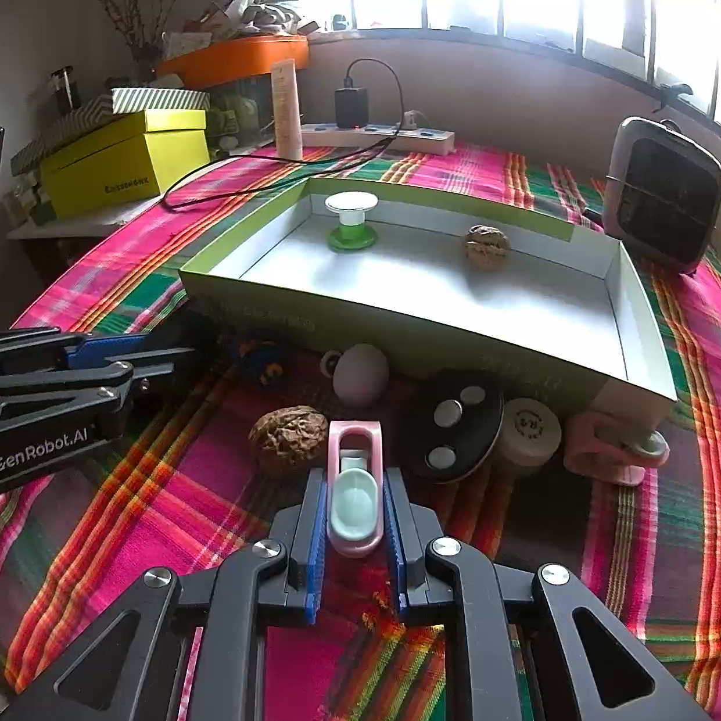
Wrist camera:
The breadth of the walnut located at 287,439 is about one inch.
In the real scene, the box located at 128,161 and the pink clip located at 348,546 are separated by twenty-one inches, point to point.
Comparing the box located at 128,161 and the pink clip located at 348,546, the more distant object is the box.
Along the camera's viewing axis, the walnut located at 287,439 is five inches out.
